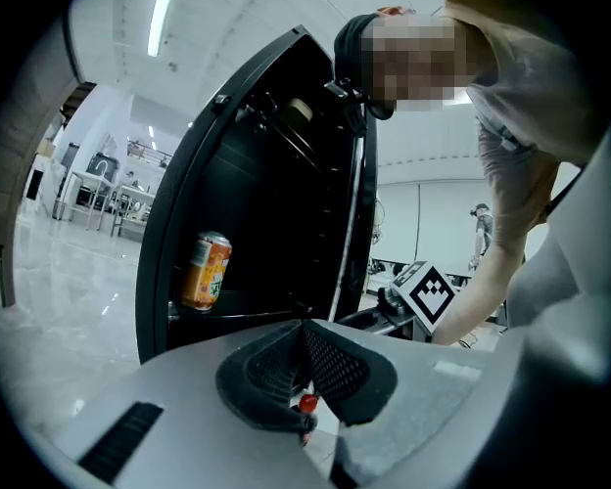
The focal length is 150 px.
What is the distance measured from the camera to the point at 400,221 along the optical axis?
3.215m

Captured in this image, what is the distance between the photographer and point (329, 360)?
0.231 feet

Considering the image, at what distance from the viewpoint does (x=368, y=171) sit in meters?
0.345

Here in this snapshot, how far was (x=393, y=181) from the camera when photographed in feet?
10.875

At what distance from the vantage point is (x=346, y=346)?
6.5cm

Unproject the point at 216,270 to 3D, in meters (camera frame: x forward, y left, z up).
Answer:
(0.188, 0.125, -0.037)

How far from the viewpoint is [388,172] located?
3395 mm

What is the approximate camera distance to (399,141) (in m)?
2.517

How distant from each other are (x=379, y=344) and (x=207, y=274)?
209 millimetres

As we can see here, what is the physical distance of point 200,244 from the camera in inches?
6.87

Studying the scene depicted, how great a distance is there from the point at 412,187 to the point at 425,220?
92.9cm

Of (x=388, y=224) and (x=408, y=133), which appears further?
(x=388, y=224)

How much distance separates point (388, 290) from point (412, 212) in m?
3.852

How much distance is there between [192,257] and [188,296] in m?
0.058

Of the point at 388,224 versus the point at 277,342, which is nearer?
the point at 277,342

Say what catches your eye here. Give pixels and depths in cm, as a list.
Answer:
- can (204, 271): 17.6 cm

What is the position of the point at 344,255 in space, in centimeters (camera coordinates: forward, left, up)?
(33.0, -8.8, -2.6)

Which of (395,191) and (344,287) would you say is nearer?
(344,287)
